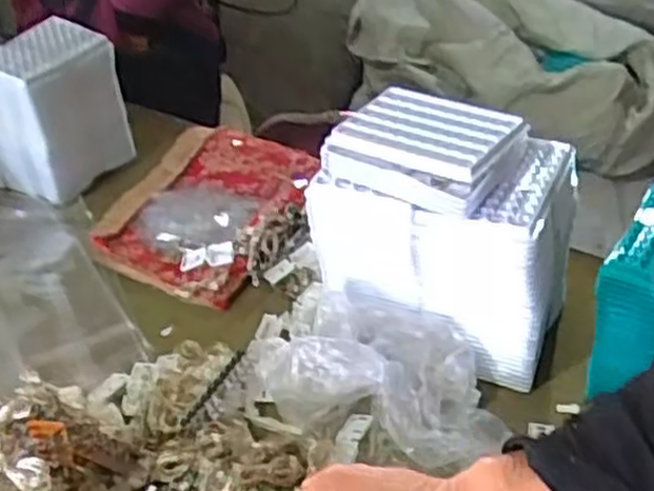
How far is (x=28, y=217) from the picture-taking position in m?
0.901

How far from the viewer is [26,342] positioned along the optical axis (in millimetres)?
731

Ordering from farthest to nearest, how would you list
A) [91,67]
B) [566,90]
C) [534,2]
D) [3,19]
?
[3,19], [534,2], [566,90], [91,67]

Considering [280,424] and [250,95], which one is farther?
[250,95]

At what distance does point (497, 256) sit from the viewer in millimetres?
591

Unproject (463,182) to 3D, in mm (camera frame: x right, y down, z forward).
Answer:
(95, -44, 562)

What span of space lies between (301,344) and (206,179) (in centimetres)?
37.0

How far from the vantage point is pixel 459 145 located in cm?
59.2

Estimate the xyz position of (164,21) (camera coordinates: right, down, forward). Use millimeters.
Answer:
(-285, -393, 1432)

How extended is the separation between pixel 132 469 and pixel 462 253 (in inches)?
11.59

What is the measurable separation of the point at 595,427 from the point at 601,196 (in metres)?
1.554

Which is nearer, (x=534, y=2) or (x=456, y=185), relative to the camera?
(x=456, y=185)

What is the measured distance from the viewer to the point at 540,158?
633 millimetres

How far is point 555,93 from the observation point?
1685 millimetres

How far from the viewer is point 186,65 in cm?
152.4

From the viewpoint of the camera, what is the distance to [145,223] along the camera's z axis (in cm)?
87.2

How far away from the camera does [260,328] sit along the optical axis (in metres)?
0.731

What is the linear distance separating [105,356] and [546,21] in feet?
5.447

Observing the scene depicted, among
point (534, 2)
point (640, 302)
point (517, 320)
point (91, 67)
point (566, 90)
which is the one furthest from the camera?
point (534, 2)

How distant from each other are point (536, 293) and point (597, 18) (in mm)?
1657

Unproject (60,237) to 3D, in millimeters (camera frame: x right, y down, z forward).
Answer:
(-291, -9, 891)

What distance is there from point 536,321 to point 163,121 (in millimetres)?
619

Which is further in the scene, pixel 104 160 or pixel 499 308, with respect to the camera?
pixel 104 160
